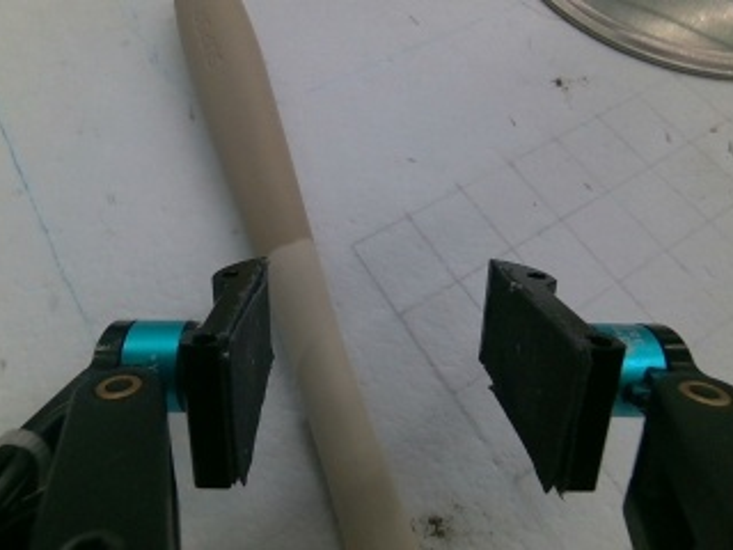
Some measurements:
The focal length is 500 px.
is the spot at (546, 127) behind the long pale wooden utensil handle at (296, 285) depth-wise Yes
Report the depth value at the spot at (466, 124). 16.5cm
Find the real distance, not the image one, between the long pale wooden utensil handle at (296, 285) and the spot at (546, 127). 10.7cm
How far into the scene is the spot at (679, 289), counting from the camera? 14.5cm
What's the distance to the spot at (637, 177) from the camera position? 16.2cm
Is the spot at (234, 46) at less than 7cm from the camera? No
